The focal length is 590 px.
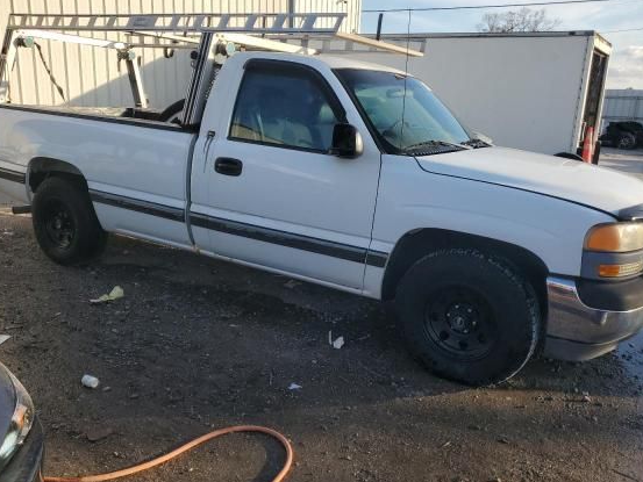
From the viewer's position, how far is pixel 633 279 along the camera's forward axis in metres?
3.21

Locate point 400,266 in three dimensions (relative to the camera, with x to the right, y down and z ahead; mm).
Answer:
(500, 161, 3712)

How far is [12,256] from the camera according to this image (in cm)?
569

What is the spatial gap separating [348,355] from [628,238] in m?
1.83

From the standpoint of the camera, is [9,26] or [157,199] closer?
[157,199]

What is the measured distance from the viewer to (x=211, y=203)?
4217 millimetres

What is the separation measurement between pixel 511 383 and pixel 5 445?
110 inches

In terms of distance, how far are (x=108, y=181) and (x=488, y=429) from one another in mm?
3422

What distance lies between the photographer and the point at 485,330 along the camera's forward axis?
11.2 ft

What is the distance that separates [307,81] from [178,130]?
3.55 feet

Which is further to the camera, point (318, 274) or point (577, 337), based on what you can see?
point (318, 274)

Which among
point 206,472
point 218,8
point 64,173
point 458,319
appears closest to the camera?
point 206,472

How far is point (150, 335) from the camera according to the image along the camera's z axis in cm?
408

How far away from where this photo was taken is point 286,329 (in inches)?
168

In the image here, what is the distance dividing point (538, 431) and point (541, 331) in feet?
1.77

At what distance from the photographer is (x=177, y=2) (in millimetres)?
11278

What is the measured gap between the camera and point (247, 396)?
3367 mm

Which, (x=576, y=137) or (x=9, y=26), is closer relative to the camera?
(x=9, y=26)

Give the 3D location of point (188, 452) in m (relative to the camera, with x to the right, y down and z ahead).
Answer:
(-0.64, 1.02, 2.86)

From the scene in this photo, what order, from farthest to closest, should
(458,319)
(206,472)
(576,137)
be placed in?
(576,137)
(458,319)
(206,472)

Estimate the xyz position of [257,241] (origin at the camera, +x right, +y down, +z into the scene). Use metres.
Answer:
(-0.45, 0.00, 4.09)

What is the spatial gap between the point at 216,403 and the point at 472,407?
1444 mm

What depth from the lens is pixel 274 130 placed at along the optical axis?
3.97 metres
